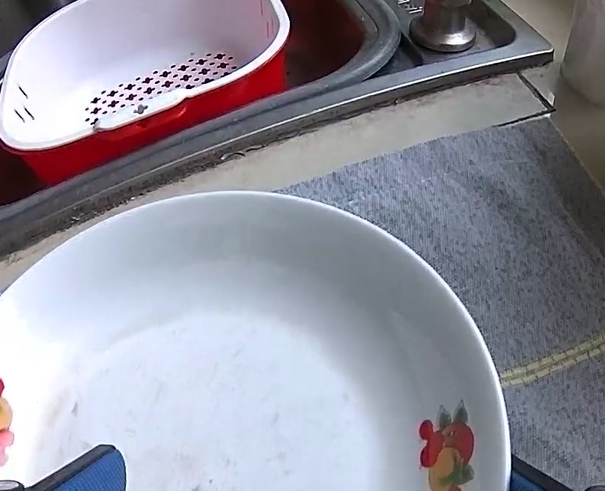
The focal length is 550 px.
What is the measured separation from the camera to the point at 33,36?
39.9 centimetres

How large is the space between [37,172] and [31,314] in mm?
187

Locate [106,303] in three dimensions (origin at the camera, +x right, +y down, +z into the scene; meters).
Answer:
(-0.066, 0.018, 0.178)

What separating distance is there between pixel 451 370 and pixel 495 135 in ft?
0.548

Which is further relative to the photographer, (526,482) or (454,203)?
(454,203)

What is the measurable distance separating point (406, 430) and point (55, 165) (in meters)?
0.264

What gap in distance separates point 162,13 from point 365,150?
265mm

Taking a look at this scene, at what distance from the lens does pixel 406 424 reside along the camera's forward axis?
14.4 cm

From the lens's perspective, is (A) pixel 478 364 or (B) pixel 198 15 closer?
(A) pixel 478 364

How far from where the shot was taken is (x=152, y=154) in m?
0.300

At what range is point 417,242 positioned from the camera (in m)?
0.237

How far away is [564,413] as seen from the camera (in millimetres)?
185

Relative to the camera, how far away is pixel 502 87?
0.289 metres

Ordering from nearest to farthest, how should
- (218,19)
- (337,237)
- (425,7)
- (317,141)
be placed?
(337,237) → (317,141) → (425,7) → (218,19)

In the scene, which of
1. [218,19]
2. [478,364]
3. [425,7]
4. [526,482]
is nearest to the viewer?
[526,482]

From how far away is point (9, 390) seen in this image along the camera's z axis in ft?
0.515

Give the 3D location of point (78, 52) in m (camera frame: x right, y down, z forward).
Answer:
(-0.188, -0.170, 0.428)

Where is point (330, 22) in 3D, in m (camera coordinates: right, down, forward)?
(0.019, -0.155, 0.364)

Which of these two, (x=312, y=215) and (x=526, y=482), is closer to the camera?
(x=526, y=482)

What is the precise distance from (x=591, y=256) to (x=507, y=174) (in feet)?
0.186

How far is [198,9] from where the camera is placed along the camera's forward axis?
1.407 feet

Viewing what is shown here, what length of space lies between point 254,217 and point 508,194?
131 millimetres

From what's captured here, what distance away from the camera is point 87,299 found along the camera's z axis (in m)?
0.176
